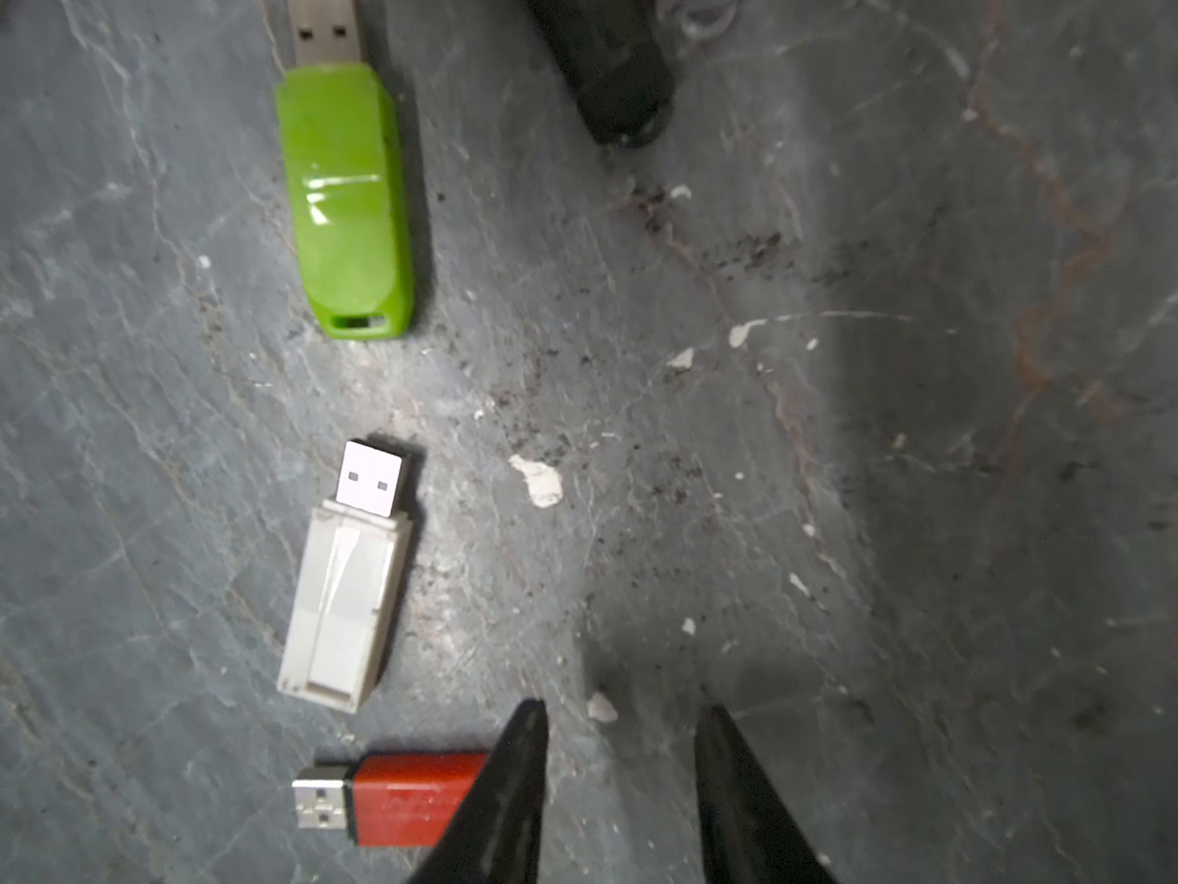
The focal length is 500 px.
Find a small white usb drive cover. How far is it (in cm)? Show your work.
Position in the image: (355, 544)
Edges: (319, 703), (379, 449)
Apparent size = √((379 - 319)² + (703 - 449)²) = 261 px
True size ≈ 5.4 cm
Distance from the camera = focal length × true size / apparent size = 500 × 5.4 / 261 = 10.3 cm
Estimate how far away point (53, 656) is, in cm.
11.3
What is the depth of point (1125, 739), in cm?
11.9
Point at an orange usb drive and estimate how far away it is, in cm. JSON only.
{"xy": [395, 799], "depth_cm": 11.1}
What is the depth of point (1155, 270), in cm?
10.1
